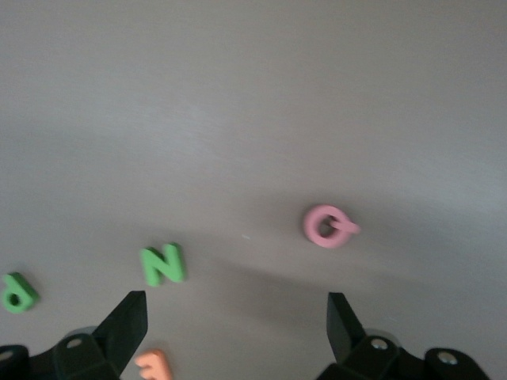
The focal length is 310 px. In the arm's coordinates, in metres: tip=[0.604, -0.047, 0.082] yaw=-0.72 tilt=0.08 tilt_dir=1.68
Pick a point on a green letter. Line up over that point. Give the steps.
Green letter: at (157, 265)
Spot straight below the gripper: (250, 265)
Offset right in the picture ≈ -0.076 m
Offset up in the picture ≈ 0.003 m
Picture right, in the arm's axes = (cos(yaw), sin(yaw)) = (cos(-0.72), sin(-0.72)) = (0.752, -0.659)
Picture up, in the arm's axes = (-sin(yaw), cos(yaw)) = (0.659, 0.752)
Move = offset right × picture right + offset up × picture up = -0.076 × (0.752, -0.659) + 0.003 × (0.659, 0.752) = (-0.055, 0.052) m
Goal = tip + move = (0.604, -0.047) + (-0.055, 0.052) = (0.549, 0.005) m
Distance to move = √((-0.055)² + 0.052²) = 0.076 m
Lined up already (within 0.02 m)? 0.076 ≥ 0.02, so no
